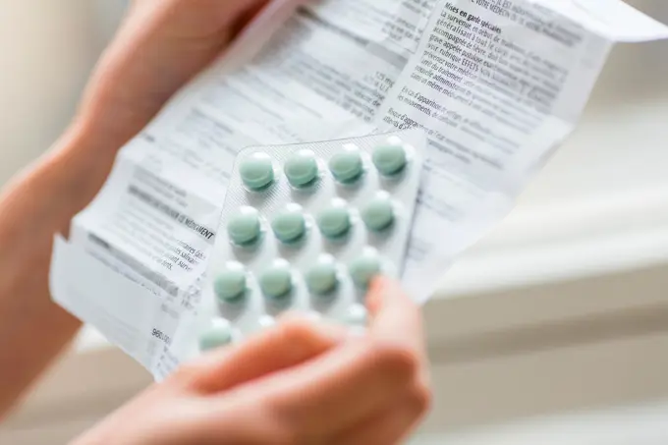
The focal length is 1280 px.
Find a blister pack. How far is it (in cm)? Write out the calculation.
Location: (309, 232)
Edge pixels: (190, 354), (423, 136)
Span in the image = √((423 - 190)² + (354 - 136)²) = 319 px
Physical span ≈ 10.3 cm
Distance = focal length · physical span / span in the image = 1280 · 10.3 / 319 = 41.3 cm
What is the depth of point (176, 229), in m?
0.44
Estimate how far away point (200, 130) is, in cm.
46.0
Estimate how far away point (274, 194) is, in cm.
42.4
